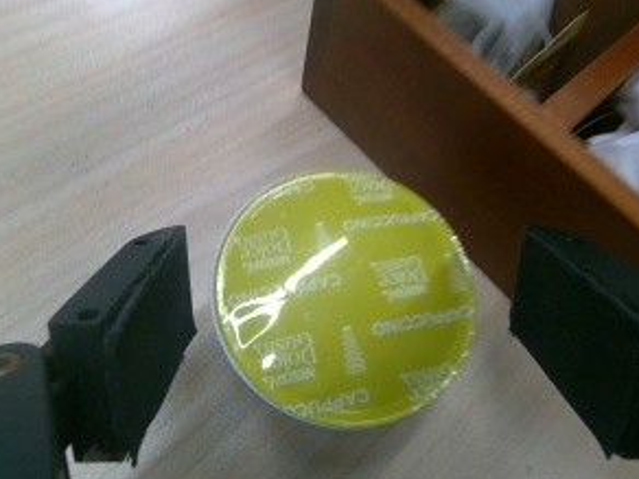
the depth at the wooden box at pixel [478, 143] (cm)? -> Somewhere near 11.2 cm.
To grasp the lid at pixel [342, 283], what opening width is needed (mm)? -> About 47 mm, judging by the image.
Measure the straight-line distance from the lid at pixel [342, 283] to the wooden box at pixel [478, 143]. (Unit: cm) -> I get 5.3 cm.
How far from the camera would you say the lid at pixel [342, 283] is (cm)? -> The depth is 8.5 cm.
